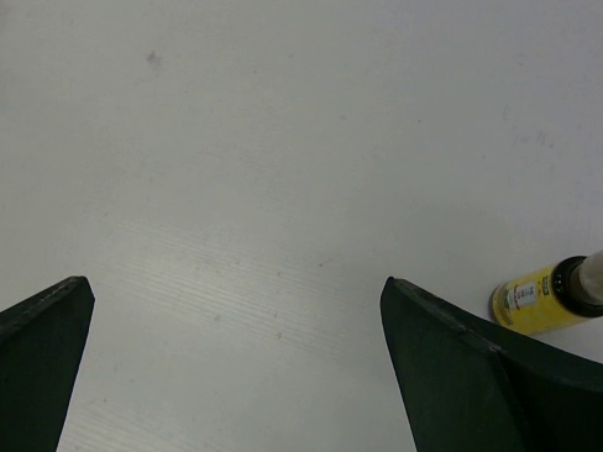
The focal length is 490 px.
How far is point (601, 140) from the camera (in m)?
0.410
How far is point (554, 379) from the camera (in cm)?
6.9
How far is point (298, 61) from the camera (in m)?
0.475
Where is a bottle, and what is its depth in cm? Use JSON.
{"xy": [578, 289], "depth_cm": 27.0}
